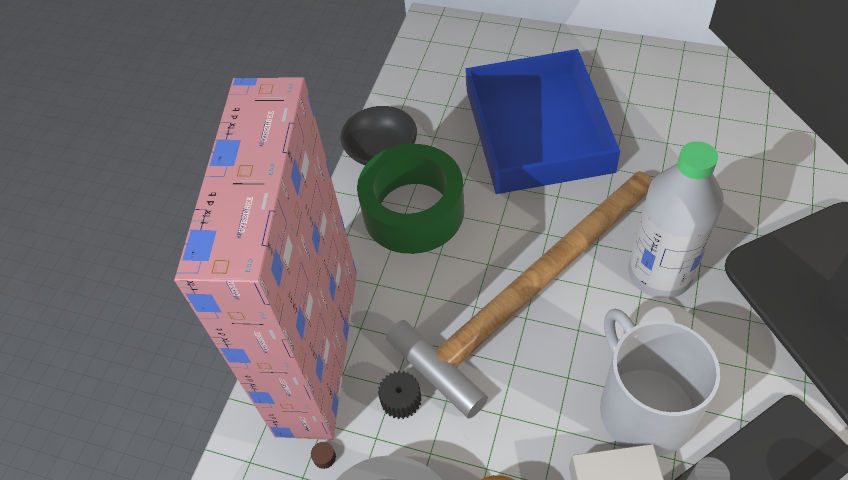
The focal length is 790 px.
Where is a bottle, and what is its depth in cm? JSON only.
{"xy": [677, 223], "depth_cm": 67.1}
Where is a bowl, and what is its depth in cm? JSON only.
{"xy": [376, 132], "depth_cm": 91.7}
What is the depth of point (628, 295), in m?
0.776
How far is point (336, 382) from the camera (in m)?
0.722
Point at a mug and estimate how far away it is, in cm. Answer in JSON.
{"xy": [658, 381], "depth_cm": 71.9}
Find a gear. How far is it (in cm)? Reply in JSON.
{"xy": [399, 394], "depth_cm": 71.0}
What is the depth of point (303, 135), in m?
0.587
